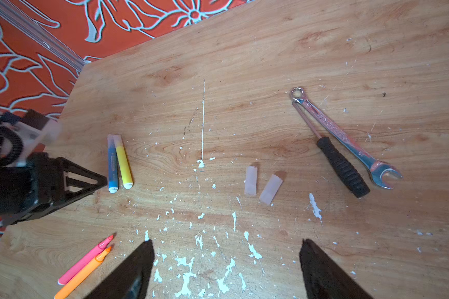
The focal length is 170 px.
**Question:** Which way and how far, horizontally and vertically, to line the fingers up with the pink pen at (97, 249)?
**Answer:** Move 21.8 cm to the left and 18.9 cm down.

**Question:** Distance the end effector must still advance to draw level with the pink pen at (97, 249)?
**Answer:** Roughly 13.3 cm.

**Question:** hmm, the wrench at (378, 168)... left of my hand or right?
**Answer:** It's right for the wrench.

**Question:** how far do the fingers have to go forward to get to the screwdriver
**Answer:** Estimated 9.6 cm.

**Question:** In the left-right direction, how far is the screwdriver from the fingers?
**Answer:** 13.4 cm to the right to line up with the screwdriver.

**Question:** Left of the end effector or right of it, where's the yellow pen at (120, 148)?
**Answer:** Easy: left.

**Question:** How far ahead of your fingertips is the wrench, counting only the way the gripper faces?
**Answer:** Estimated 10.0 cm.

